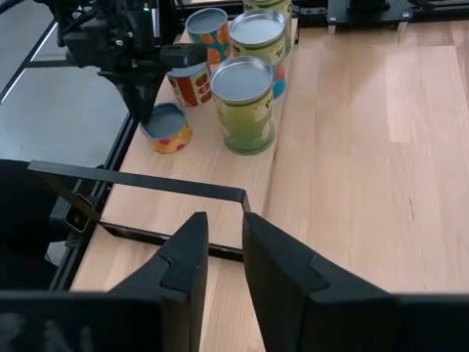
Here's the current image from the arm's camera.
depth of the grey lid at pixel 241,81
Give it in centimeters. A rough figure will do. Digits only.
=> 33
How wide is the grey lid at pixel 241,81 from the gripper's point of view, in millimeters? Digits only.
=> 64
